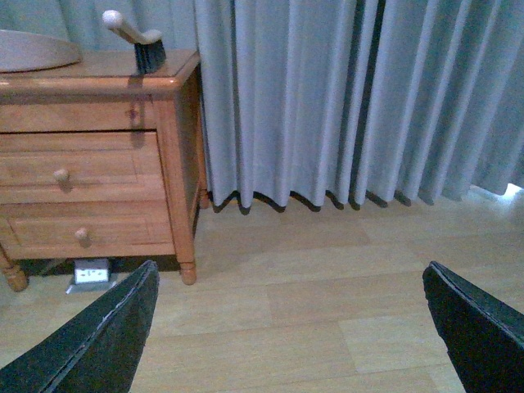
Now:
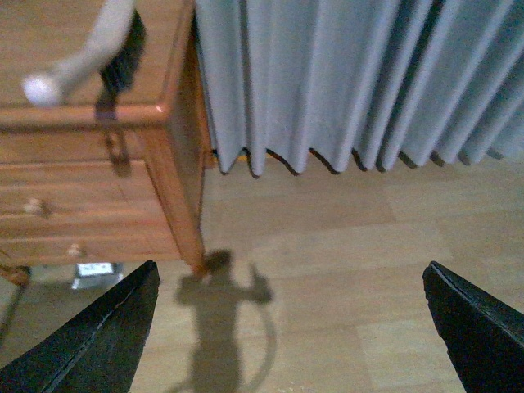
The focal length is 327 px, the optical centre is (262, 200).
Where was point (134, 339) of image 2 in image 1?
on the gripper
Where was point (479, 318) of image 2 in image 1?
on the gripper
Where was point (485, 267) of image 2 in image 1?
hidden
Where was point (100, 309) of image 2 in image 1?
on the gripper
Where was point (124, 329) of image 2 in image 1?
on the gripper
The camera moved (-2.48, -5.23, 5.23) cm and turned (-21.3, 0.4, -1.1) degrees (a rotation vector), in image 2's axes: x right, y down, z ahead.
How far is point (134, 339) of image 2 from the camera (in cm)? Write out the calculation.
In image 1: it moves with the camera, so can't triangulate
Depth by eye ≈ 8.6 cm
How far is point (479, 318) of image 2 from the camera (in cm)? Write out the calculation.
In image 1: it moves with the camera, so can't triangulate
Depth by eye ≈ 7.7 cm
